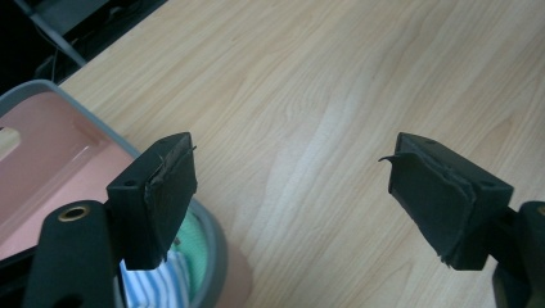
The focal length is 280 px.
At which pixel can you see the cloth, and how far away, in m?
[157, 285], 0.190 m

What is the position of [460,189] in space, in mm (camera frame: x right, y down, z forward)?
(49, 9, 71)

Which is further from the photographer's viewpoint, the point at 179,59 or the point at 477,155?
the point at 179,59

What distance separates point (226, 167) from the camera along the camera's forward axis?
0.260 metres

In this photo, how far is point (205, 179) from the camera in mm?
259

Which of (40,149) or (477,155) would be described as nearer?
(477,155)

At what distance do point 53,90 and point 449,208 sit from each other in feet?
0.956

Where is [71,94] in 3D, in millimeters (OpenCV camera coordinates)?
(-274, -81, 378)

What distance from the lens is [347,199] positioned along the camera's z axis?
21.8cm

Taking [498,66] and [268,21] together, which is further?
[268,21]

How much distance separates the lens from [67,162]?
0.299 m

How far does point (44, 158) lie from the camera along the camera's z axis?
28.2cm

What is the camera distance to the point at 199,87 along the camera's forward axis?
1.065 ft

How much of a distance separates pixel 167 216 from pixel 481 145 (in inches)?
9.36

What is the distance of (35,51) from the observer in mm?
1589

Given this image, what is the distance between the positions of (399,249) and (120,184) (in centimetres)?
18.6

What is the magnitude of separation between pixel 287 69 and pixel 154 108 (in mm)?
160

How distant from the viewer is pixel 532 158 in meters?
0.202
